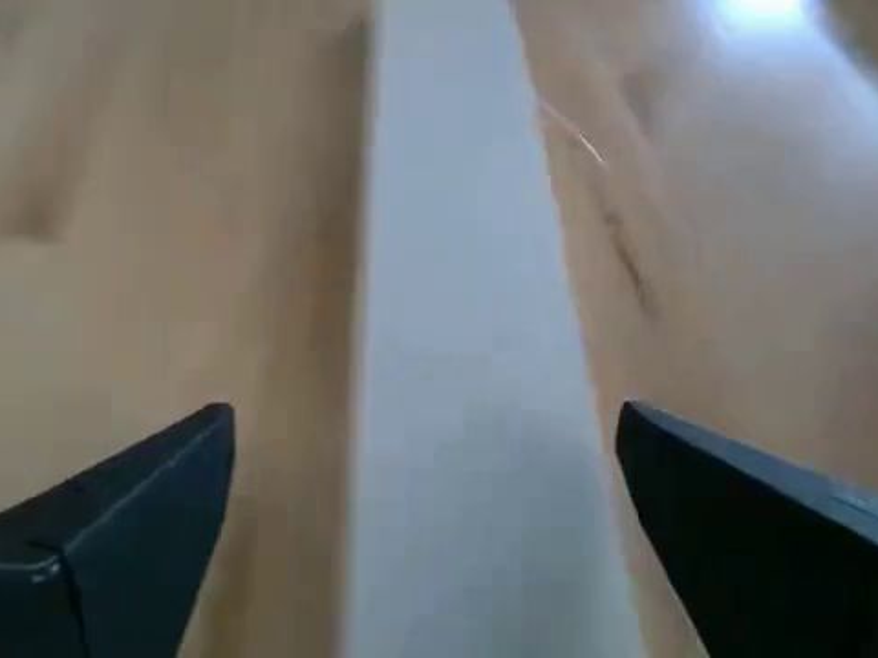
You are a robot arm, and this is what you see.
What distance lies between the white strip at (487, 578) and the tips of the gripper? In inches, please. The white strip at (487, 578) lies roughly 1.1 in from the fingertips.
